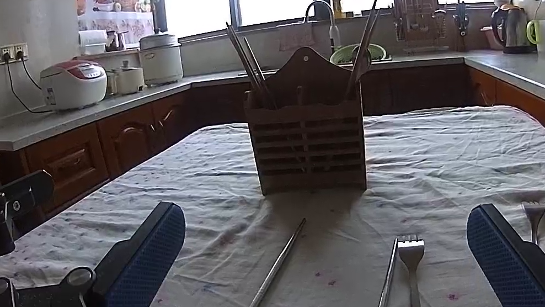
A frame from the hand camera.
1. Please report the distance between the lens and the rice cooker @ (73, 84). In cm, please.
115.3 cm
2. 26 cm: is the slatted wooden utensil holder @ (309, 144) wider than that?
nope
